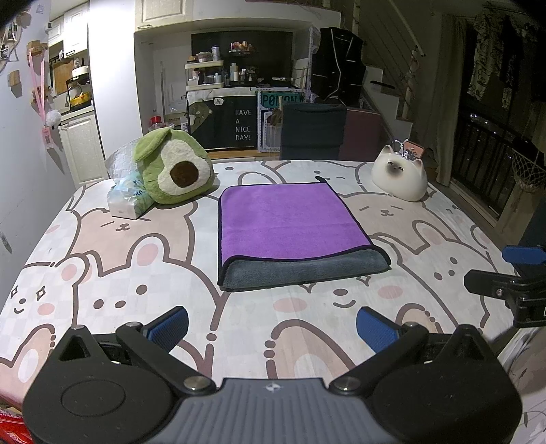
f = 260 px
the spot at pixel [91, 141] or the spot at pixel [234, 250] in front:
spot at pixel [234, 250]
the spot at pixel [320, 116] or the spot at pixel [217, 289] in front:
spot at pixel [217, 289]
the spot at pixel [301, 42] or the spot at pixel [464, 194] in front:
spot at pixel [301, 42]
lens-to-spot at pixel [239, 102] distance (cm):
193
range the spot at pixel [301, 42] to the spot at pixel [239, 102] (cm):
83
